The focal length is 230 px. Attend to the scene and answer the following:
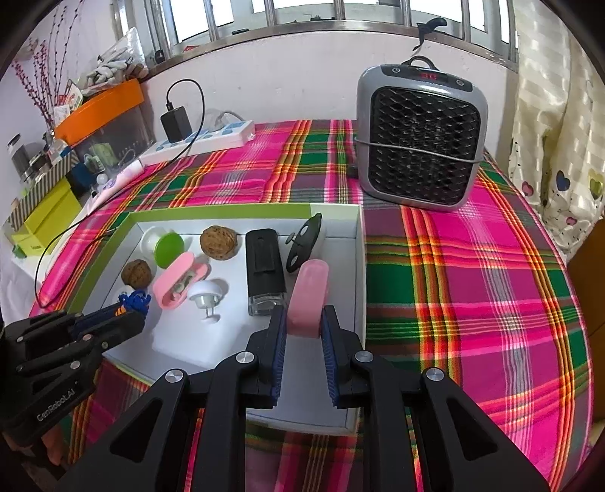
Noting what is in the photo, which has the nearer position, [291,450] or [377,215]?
[291,450]

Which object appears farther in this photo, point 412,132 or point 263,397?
point 412,132

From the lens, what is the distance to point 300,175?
26.2cm

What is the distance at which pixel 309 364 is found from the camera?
0.418 ft

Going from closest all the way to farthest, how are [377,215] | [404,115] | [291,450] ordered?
[291,450] < [404,115] < [377,215]

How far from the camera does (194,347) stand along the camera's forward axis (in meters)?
0.140

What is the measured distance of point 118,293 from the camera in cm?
17.4

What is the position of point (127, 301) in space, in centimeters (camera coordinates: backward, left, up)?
(-13.3, 12.7, -3.5)

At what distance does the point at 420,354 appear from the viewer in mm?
121

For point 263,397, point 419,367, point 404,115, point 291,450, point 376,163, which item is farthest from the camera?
point 376,163

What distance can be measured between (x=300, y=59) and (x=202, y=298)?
477mm

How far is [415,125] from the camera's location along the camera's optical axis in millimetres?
145

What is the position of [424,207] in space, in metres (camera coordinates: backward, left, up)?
(-0.199, -0.119, 0.045)

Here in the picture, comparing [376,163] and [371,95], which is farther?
[376,163]

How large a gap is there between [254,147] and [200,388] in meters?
0.350

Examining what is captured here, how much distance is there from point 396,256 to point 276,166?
0.632 feet

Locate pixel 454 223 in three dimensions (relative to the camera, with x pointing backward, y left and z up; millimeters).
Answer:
(-187, -147, 29)

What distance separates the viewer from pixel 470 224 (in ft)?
0.614

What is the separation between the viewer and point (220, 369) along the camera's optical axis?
0.070 metres

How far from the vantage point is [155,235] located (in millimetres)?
183

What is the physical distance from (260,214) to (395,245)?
0.368 ft

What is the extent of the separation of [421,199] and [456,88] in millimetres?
107

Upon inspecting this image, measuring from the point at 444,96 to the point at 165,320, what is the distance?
0.273 metres
